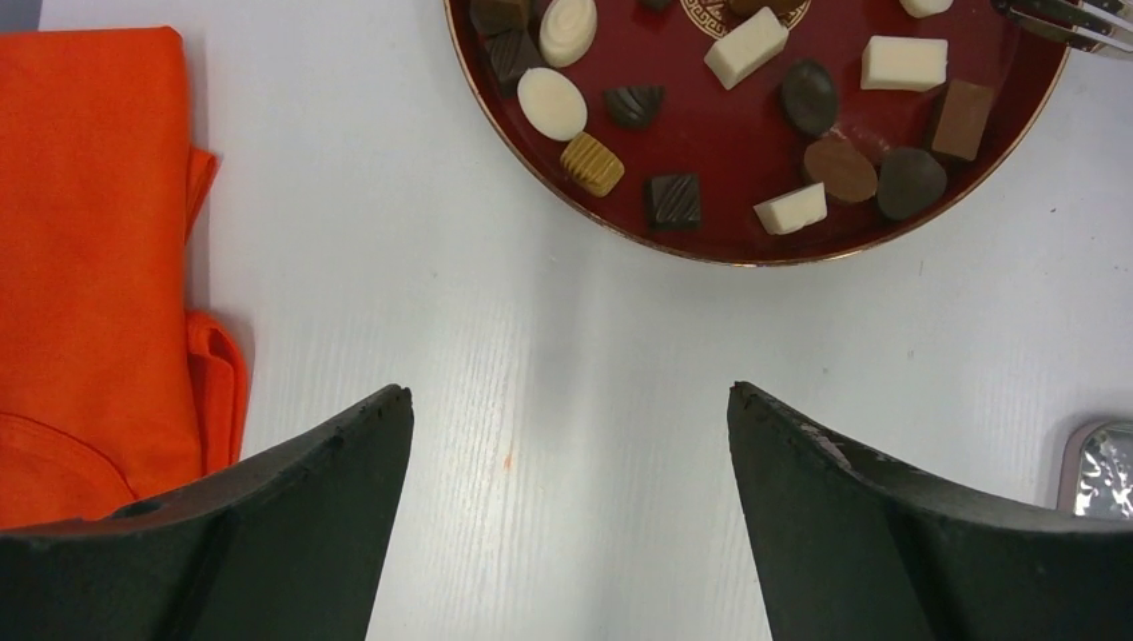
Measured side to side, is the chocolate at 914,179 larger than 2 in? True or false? False.
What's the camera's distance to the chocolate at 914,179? About 10.6 in.
